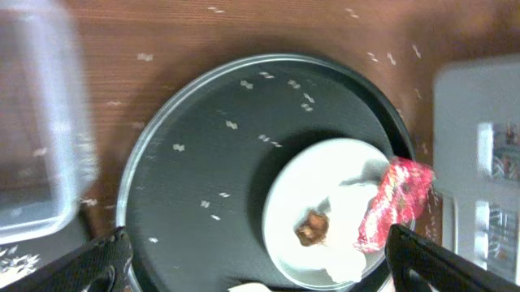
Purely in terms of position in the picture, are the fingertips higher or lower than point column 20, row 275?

Higher.

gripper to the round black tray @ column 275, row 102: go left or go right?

Right.

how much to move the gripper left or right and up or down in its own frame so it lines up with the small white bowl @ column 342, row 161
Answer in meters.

Right: 0.102 meters, down: 0.088 meters.

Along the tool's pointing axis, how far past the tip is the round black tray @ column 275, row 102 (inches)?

8.6 inches.

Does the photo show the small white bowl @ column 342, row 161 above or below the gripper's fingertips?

Above.

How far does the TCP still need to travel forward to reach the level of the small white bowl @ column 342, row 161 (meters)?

0.216 meters.

